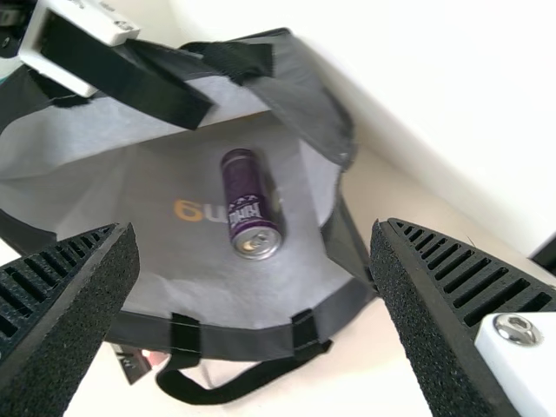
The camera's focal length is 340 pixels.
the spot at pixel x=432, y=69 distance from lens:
353 millimetres
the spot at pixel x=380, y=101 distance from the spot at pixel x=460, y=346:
422 millimetres
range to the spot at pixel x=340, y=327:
285 millimetres
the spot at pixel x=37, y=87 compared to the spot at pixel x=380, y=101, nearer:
the spot at pixel x=37, y=87
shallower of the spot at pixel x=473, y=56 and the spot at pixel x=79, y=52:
the spot at pixel x=79, y=52
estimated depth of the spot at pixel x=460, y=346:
63 millimetres
